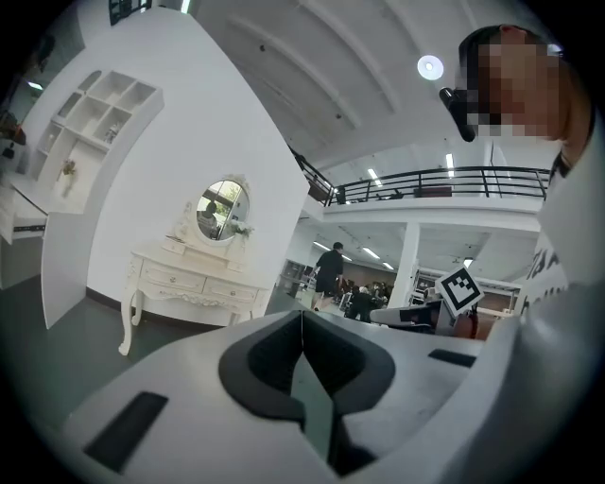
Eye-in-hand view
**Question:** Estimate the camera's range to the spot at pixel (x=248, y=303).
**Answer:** Around 1.01 m

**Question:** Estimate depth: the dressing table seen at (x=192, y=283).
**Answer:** Around 0.77 m

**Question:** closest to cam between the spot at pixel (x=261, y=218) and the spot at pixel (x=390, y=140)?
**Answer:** The spot at pixel (x=261, y=218)

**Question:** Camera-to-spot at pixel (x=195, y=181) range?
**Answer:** Around 1.01 m

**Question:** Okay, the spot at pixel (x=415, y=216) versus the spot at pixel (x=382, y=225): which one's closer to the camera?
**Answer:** The spot at pixel (x=415, y=216)

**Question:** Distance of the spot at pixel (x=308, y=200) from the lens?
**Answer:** Around 3.84 m

